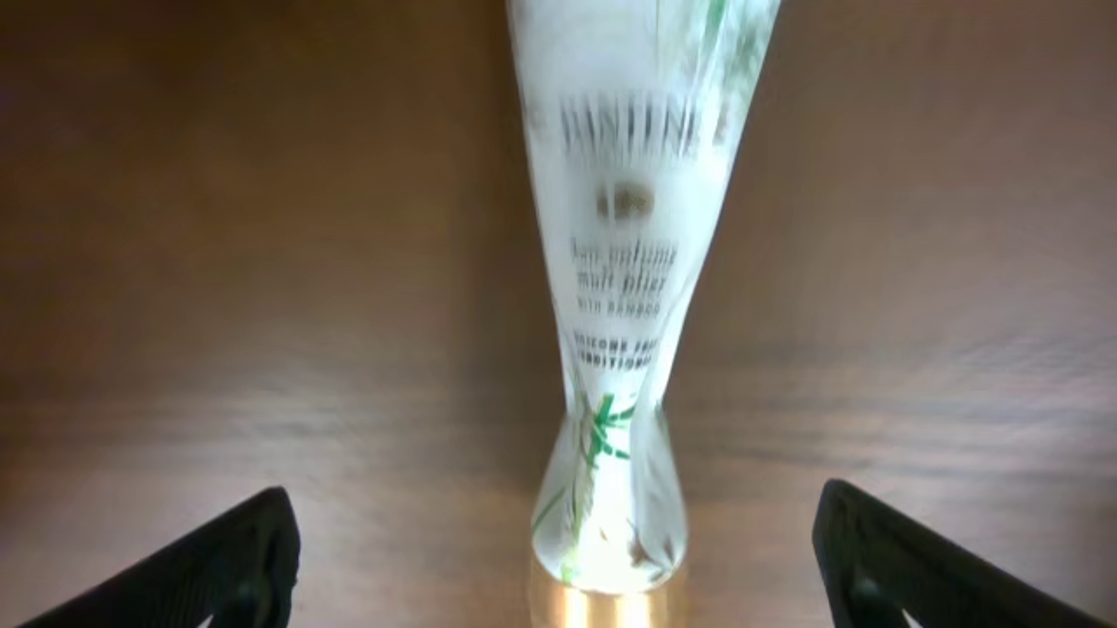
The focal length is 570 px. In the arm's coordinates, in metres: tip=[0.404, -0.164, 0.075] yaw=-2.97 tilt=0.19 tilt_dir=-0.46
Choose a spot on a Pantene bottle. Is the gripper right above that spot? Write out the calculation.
Pantene bottle: pixel (637, 68)
Spot straight below the gripper: (582, 404)
Offset right in the picture ~ 0.008 m
Offset up in the picture ~ 0.072 m
Picture right, in the arm's axes = (cos(yaw), sin(yaw)) = (cos(-2.97), sin(-2.97)) = (-0.985, -0.171)
Picture up, in the arm's axes = (-sin(yaw), cos(yaw)) = (0.171, -0.985)
Move = offset right * picture right + offset up * picture up = 0.008 * (-0.985, -0.171) + 0.072 * (0.171, -0.985) = (0.004, -0.072) m
Target = tip + move = (0.404, -0.164) + (0.004, -0.072) = (0.408, -0.236) m
Distance to move = sqrt(0.004**2 + (-0.072)**2) = 0.072 m
Lined up (within 0.02 m)? 0.072 >= 0.02, so no
